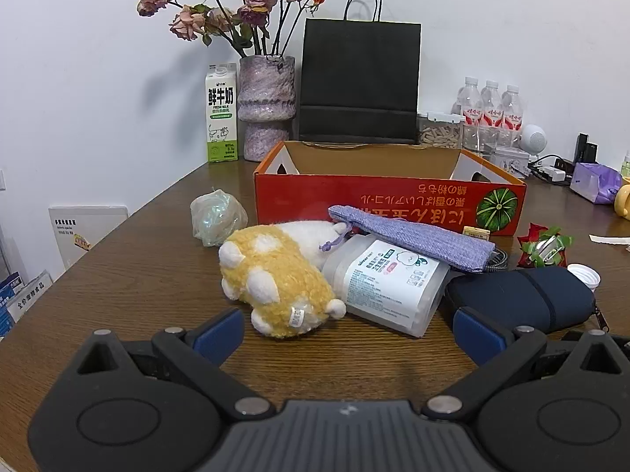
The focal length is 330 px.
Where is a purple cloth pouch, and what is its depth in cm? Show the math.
Pixel: (410, 234)
Edges: (328, 212), (488, 259)
Size in pixels = √((488 − 328)² + (259 − 212)²) = 167 px
True size ≈ 14.5 cm
Depth = focal length × true size ÷ size in pixels = 330 × 14.5 ÷ 167 = 28.7 cm
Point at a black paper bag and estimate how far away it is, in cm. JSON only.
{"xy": [359, 82], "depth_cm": 65.7}
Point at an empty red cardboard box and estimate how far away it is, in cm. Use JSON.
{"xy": [388, 194], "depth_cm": 36.2}
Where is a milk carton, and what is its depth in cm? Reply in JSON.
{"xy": [222, 113], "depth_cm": 68.2}
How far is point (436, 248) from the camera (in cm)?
24.8
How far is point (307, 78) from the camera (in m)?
0.649
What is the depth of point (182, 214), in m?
0.424
